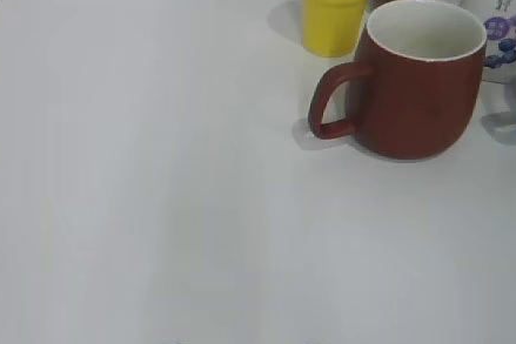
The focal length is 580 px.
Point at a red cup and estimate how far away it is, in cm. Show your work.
Pixel: (414, 71)
Edges: (352, 62), (476, 95)
Apparent size = sqrt((476 - 352)**2 + (95 - 62)**2) = 128 px
Real size ~ 8.5 cm
Distance = focal length * real size / apparent size = 580 * 8.5 / 128 = 38.5 cm
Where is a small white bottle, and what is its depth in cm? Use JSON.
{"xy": [506, 0], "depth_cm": 42.8}
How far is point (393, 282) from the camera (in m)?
0.347
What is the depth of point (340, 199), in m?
0.395
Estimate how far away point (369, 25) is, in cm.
39.3
